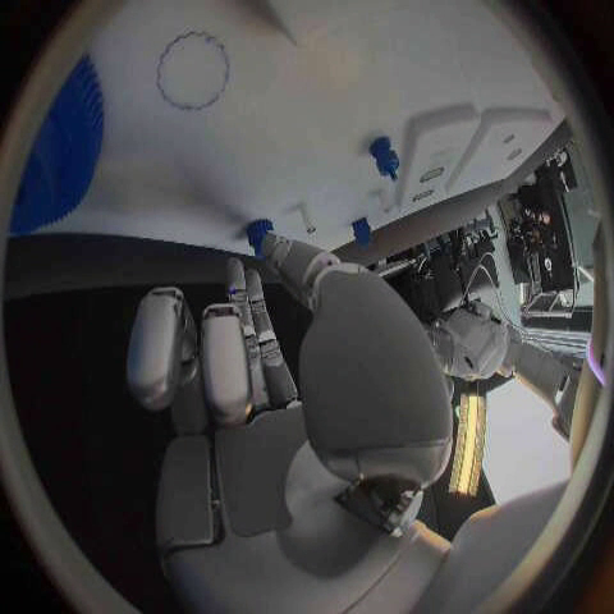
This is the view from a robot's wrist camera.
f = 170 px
closer to viewer the spot at x=256, y=136 vs the spot at x=276, y=183 ... spot at x=256, y=136
distance between the spot at x=351, y=125 and the spot at x=288, y=134 (metres) ... 0.033
deeper object, the spot at x=328, y=163 vs the spot at x=288, y=134 ... spot at x=328, y=163
camera depth of the spot at x=183, y=207 (metres) ... 0.080
sensor-to-spot at x=283, y=161 distance (metres) ... 0.081
